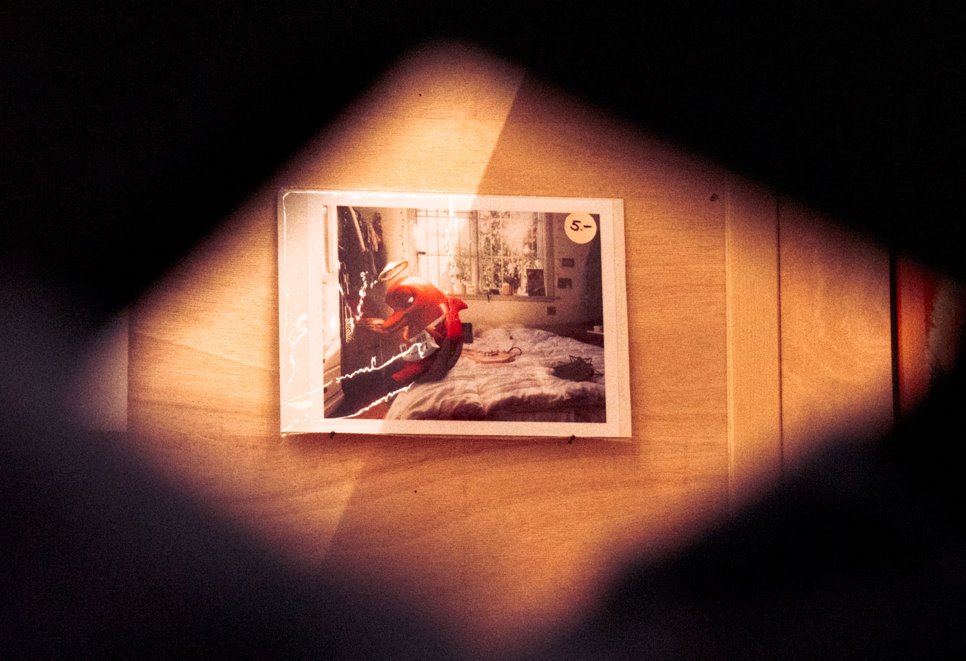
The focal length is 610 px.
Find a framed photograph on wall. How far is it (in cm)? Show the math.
Location: (451, 316)
Edges: (280, 302), (625, 327)
Apparent size = sqrt((625 - 280)**2 + (327 - 302)**2) = 346 px
Actual size ~ 15.3 cm
Depth = focal length * actual size / apparent size = 610 * 15.3 / 346 = 27.0 cm
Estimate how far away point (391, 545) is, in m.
0.265
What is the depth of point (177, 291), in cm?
26.6
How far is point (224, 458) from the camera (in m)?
0.264
